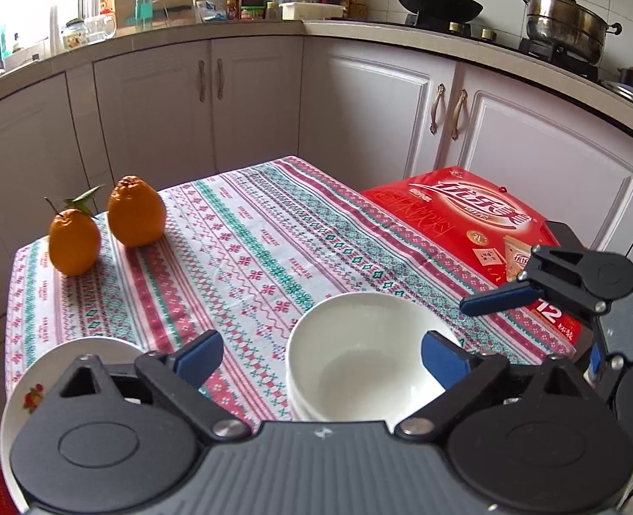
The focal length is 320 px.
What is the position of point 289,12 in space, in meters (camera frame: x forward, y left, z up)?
(0.955, 0.110, 0.931)

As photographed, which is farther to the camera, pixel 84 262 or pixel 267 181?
pixel 267 181

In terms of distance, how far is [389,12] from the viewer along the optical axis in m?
1.151

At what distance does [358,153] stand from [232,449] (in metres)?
1.111

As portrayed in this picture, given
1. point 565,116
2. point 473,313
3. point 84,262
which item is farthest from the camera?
point 565,116

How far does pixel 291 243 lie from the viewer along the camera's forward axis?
0.413 meters

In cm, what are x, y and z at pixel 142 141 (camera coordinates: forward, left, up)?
(87.6, 56.4, 37.3)

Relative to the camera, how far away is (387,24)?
0.720 meters

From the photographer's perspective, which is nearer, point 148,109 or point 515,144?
point 515,144

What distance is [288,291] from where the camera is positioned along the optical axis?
34.8 centimetres

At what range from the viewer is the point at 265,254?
1.293 feet

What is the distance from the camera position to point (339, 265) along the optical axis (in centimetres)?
38.4

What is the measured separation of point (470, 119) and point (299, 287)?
67.9 cm

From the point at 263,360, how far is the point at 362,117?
919mm

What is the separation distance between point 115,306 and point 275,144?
41.88 inches

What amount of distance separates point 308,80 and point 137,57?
25.54 inches

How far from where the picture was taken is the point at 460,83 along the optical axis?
0.683 metres

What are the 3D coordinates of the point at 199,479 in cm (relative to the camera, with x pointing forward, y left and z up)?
(4.1, 1.9, -3.6)

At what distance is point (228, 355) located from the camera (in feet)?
0.912

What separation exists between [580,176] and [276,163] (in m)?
0.694

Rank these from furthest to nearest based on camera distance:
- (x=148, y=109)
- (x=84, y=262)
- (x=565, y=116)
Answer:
(x=148, y=109)
(x=565, y=116)
(x=84, y=262)

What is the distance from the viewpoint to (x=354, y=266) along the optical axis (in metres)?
0.385
